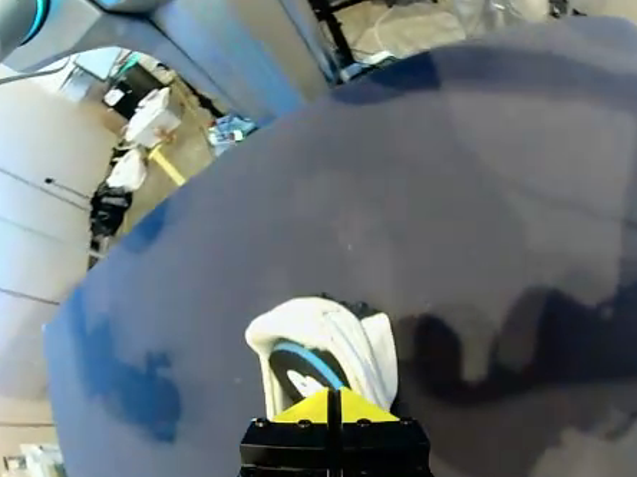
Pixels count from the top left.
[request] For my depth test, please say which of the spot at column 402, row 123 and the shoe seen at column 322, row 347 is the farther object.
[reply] The spot at column 402, row 123
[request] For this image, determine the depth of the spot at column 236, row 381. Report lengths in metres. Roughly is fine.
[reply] 0.29 metres
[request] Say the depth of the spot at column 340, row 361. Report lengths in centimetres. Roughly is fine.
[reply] 16 centimetres
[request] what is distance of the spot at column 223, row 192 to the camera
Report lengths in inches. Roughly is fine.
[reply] 16 inches
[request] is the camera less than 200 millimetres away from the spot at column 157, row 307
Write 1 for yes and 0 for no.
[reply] 0
